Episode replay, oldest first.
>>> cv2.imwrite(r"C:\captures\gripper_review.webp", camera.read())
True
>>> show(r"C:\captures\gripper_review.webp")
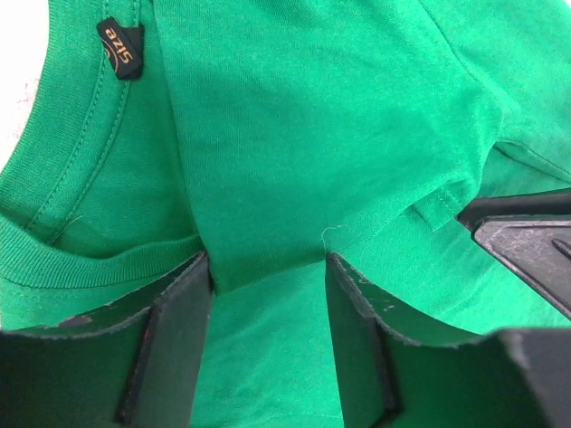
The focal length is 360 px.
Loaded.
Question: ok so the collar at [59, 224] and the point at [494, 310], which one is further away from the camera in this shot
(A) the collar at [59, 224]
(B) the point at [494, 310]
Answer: (B)

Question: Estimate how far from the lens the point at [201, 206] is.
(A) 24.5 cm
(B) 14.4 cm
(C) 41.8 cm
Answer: (B)

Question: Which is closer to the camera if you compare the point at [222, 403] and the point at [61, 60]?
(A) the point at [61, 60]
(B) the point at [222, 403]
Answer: (A)

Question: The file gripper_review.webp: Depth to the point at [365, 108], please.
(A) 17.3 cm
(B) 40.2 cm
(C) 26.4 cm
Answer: (A)

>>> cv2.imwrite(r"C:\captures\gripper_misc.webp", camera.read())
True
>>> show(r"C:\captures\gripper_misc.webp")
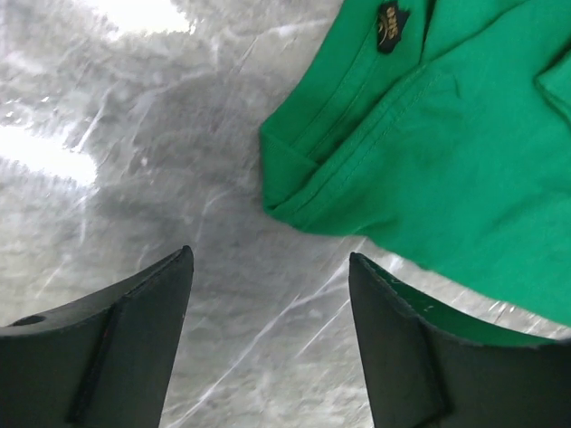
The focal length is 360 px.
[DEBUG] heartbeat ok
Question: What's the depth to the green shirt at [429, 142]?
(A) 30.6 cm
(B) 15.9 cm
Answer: (B)

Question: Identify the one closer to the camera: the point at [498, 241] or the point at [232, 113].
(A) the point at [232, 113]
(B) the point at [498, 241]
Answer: (A)

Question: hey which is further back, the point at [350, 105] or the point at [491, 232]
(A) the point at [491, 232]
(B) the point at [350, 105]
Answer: (A)

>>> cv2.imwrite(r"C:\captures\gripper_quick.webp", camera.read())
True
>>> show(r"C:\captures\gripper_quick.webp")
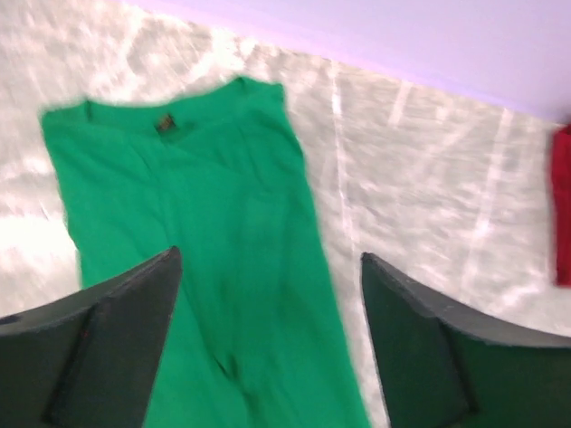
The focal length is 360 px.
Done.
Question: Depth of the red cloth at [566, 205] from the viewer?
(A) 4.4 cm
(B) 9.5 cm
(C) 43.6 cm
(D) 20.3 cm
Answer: (C)

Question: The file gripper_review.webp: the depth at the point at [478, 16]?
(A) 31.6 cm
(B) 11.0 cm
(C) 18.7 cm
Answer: (C)

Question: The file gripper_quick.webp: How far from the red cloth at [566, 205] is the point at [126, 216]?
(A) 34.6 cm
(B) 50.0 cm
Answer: (B)

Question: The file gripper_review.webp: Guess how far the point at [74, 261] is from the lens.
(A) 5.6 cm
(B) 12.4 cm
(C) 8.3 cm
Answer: (B)

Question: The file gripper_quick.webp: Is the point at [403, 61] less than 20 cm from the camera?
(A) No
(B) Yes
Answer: (A)

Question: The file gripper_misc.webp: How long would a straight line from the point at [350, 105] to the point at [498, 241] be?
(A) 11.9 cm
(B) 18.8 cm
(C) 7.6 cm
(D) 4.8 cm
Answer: (A)

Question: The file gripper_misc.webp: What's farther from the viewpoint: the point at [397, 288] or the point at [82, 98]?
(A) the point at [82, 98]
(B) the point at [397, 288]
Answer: (A)

